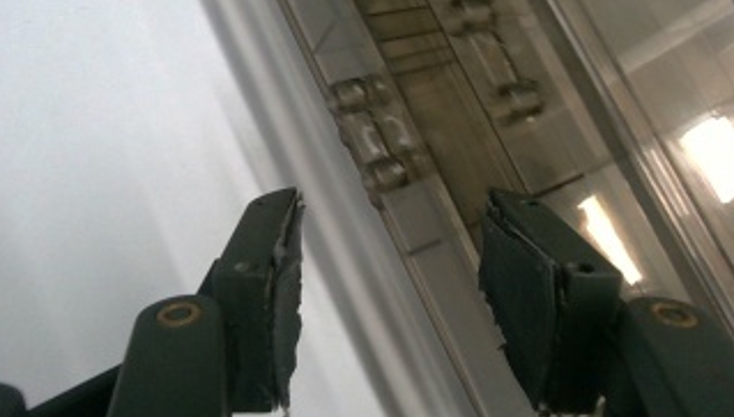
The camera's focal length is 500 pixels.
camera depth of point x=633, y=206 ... 12 centimetres
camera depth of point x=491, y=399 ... 18 centimetres
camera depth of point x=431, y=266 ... 18 centimetres
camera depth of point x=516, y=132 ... 13 centimetres
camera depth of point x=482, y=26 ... 13 centimetres
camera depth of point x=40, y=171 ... 15 centimetres
